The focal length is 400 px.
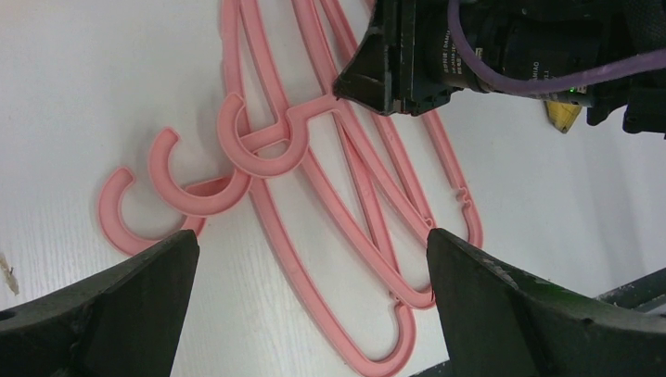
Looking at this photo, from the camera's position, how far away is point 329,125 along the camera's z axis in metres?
0.37

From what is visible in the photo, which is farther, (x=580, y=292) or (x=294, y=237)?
(x=580, y=292)

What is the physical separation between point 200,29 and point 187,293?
26.6 cm

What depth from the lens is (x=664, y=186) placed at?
24.36 inches

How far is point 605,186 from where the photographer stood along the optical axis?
55.4 cm

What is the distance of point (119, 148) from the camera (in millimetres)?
293

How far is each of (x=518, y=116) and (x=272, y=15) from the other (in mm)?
318

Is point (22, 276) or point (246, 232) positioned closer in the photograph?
point (22, 276)

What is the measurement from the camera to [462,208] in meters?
0.43

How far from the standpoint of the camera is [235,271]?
0.32 metres

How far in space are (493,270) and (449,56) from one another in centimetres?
19.1

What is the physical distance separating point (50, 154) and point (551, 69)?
322 millimetres

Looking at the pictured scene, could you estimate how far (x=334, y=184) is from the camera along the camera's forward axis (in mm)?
369

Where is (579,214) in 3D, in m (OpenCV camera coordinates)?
(0.315, 0.033, 0.524)

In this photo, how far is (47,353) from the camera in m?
0.06

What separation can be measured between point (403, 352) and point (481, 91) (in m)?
0.25

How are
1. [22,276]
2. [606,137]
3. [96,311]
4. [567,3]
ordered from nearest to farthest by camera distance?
[96,311], [567,3], [22,276], [606,137]

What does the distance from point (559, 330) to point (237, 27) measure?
344mm

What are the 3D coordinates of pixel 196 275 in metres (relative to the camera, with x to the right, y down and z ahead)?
(-0.107, 0.068, 0.308)

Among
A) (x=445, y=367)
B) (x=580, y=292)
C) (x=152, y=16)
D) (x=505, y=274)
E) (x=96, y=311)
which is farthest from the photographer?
(x=580, y=292)

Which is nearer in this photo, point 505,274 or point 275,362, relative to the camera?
point 505,274

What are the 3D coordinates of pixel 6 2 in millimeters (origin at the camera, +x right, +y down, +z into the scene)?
(-231, -132, 271)

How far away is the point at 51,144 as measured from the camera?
274 mm
